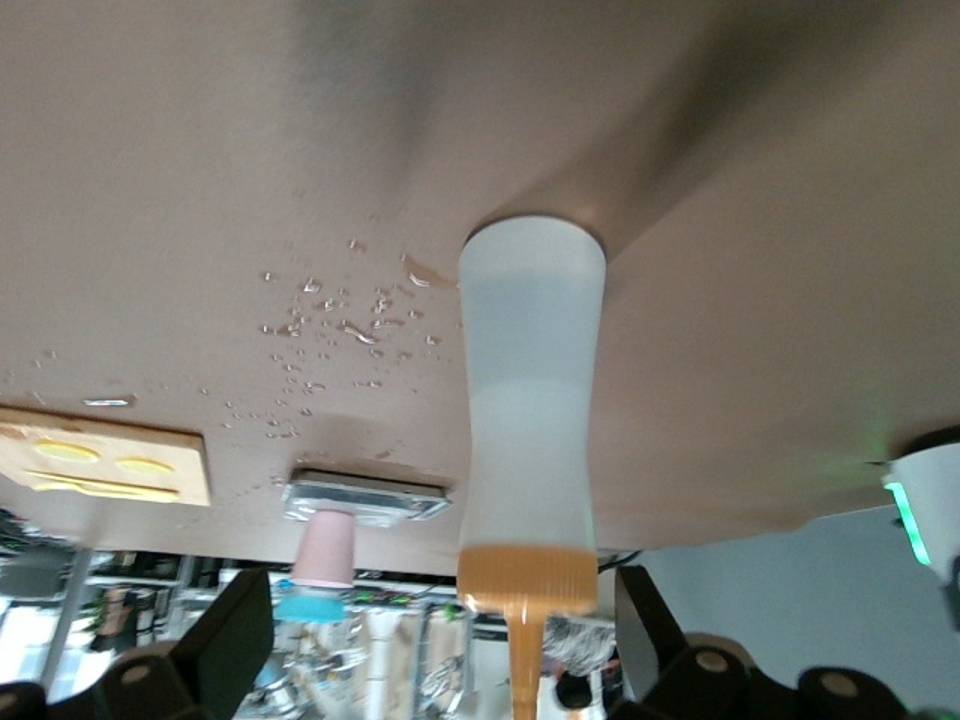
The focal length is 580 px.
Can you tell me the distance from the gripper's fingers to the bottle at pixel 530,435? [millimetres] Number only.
78

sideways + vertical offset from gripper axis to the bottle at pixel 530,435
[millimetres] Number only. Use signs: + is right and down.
[30, -23]

